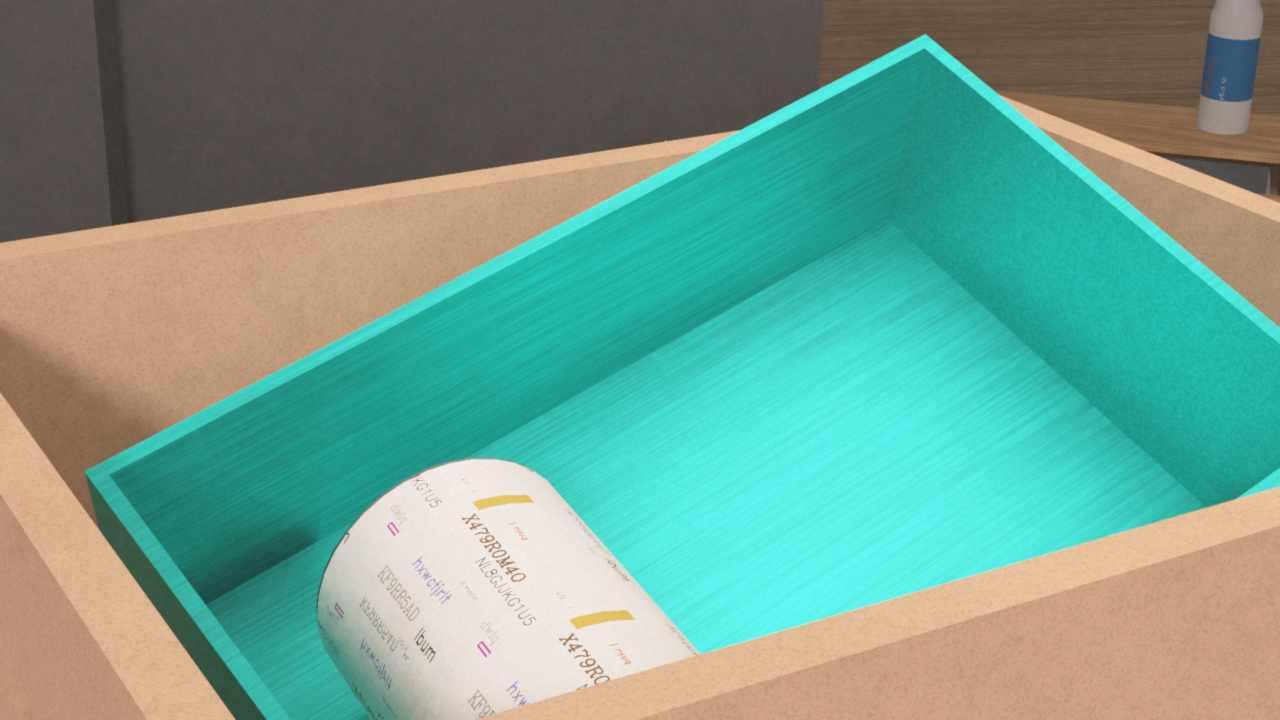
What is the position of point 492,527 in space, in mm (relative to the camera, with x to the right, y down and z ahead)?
(-36, 41, 513)

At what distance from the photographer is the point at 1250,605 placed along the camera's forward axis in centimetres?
45.2

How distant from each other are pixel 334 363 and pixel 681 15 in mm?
276

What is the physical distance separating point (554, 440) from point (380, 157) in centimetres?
20.8

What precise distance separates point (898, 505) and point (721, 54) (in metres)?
0.23

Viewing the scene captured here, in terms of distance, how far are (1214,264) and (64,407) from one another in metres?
0.36

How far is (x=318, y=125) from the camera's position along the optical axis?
0.79 metres

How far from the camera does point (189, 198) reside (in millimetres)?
803

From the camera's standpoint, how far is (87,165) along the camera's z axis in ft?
2.53

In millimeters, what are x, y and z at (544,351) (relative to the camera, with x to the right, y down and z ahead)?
(-28, -2, 612)

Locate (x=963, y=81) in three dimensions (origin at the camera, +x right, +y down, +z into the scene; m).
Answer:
(0.098, -0.084, 0.629)

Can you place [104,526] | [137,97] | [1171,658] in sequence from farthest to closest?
[137,97] > [104,526] > [1171,658]

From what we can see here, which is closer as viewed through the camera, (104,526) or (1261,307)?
(104,526)

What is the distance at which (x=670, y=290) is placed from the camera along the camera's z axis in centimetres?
63.6

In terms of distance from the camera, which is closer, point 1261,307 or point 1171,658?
point 1171,658

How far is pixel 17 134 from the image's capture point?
0.77 meters

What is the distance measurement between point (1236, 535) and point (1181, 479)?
192mm

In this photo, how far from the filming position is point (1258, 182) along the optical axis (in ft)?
8.09

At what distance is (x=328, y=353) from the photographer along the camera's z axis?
548mm

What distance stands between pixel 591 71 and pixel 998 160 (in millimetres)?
202

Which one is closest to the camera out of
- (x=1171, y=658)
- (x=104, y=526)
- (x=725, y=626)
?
(x=1171, y=658)

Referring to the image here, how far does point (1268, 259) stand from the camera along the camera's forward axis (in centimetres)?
64.0
